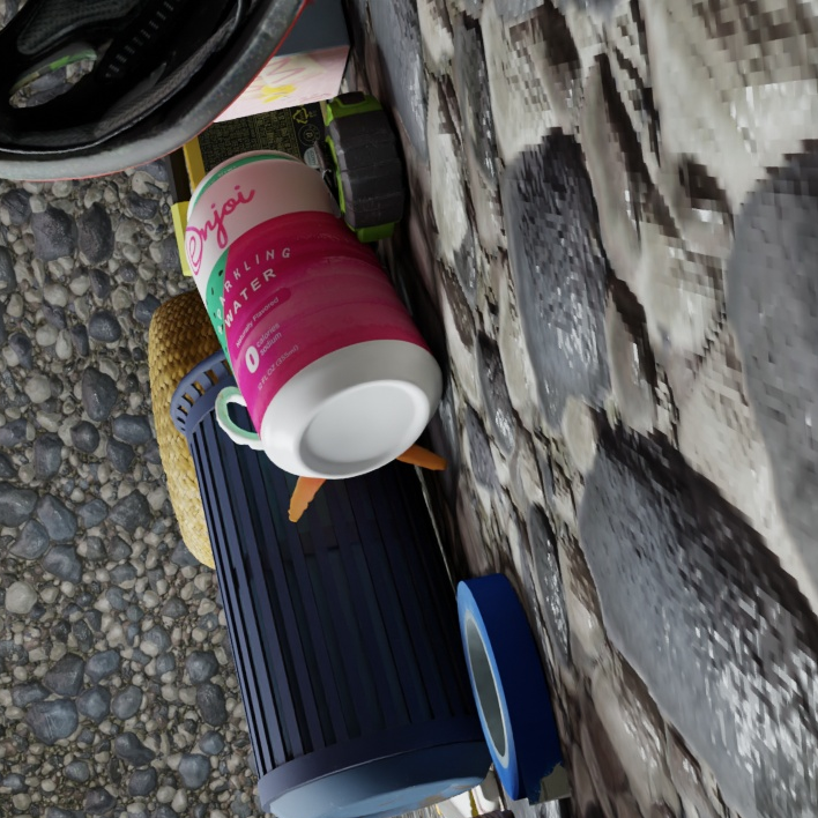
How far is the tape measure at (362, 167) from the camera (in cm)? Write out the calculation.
Endpoints: (353, 91), (383, 239)
Physical size ≈ 7.0 cm
Size in the image = √((383 - 353)² + (239 - 91)²) = 151 px
Focal length ≈ 1060 px
Distance = focal length · physical size / size in the image = 1060 · 7.0 / 151 = 49.1 cm
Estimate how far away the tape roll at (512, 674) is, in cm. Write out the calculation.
Endpoints: (484, 576), (537, 803)
Physical size ≈ 9.8 cm
Size in the image = √((537 - 484)² + (803 - 576)²) = 233 px
Distance = focal length · physical size / size in the image = 1060 · 9.8 / 233 = 44.6 cm
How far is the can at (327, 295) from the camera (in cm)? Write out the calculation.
Endpoints: (205, 175), (373, 471)
Physical size ≈ 16.8 cm
Size in the image = √((373 - 205)² + (471 - 175)²) = 340 px
Distance = focal length · physical size / size in the image = 1060 · 16.8 / 340 = 52.4 cm
